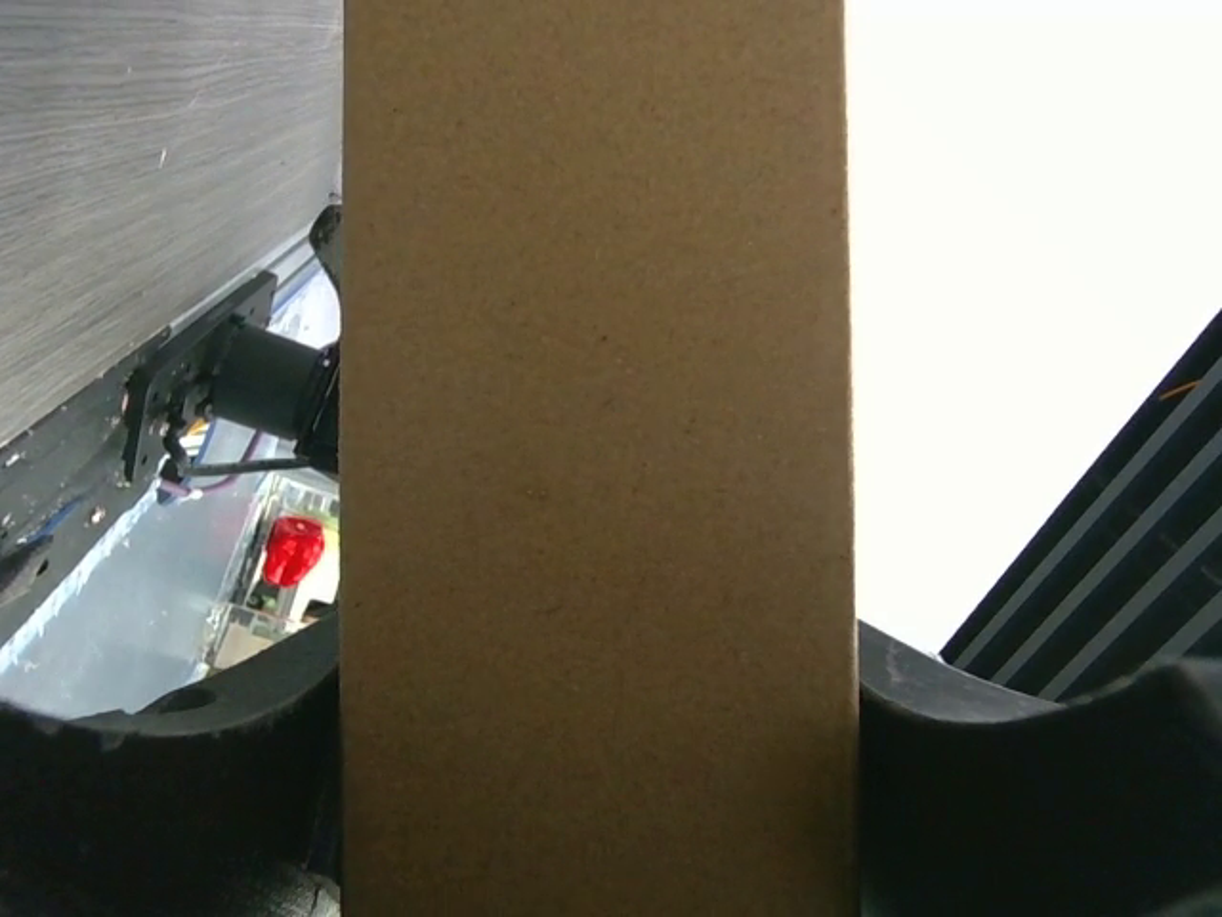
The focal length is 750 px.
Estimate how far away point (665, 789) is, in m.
0.072
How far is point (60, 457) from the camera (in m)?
0.323
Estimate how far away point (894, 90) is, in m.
0.678
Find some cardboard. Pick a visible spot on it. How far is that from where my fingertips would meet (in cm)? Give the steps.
Where the fingertips would meet: pixel (596, 554), depth ≈ 14.9 cm
Cardboard: pixel (600, 679), depth ≈ 7.2 cm
Ahead = object depth − fingertip depth = 7.2 − 14.9 = -7.7 cm
Right of the fingertips ≈ 0.2 cm
Down from the fingertips ≈ 0.2 cm
Total distance = √(ahead² + right² + down²) = √((-7.7)² + 0.2² + 0.2²) = 7.7 cm
